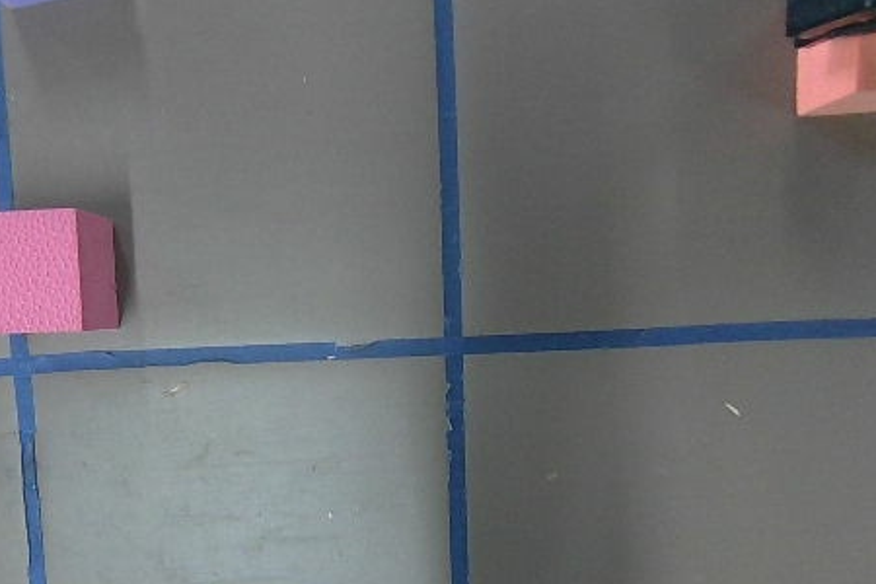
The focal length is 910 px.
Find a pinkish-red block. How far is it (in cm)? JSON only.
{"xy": [36, 271], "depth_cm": 44.4}
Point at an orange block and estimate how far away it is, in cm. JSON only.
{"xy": [853, 73], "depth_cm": 41.0}
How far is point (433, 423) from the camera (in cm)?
49.8
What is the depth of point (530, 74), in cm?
47.2
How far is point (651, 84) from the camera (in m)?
0.468
